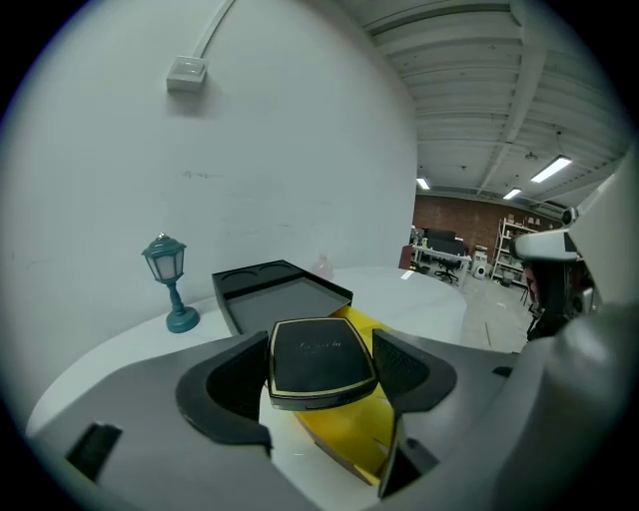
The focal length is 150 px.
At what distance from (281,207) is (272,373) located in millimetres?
455

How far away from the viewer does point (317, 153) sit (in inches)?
19.27

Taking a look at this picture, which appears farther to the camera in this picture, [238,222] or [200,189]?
[238,222]

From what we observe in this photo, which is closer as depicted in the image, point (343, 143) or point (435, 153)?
point (343, 143)

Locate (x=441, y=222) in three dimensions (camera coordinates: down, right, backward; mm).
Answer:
(-1178, 4029, -4124)

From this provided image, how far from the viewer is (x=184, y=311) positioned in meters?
0.242

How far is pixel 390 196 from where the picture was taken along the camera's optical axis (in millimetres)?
1011

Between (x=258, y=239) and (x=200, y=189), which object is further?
(x=258, y=239)

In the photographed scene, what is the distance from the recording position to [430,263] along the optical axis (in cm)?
369.0

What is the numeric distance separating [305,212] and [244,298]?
1.203ft

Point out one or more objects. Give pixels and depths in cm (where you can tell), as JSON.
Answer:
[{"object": "box", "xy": [275, 295], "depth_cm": 29.1}, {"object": "black makeup compact", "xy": [319, 361]}]

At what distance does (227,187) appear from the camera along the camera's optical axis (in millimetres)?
330

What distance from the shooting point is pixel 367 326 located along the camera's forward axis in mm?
260

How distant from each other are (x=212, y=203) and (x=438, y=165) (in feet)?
15.557

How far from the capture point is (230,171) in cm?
32.2

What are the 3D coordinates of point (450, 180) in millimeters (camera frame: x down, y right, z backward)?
(-2393, 4022, -3461)

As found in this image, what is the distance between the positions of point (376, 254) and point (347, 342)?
101.8 cm

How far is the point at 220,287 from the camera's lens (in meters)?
0.264
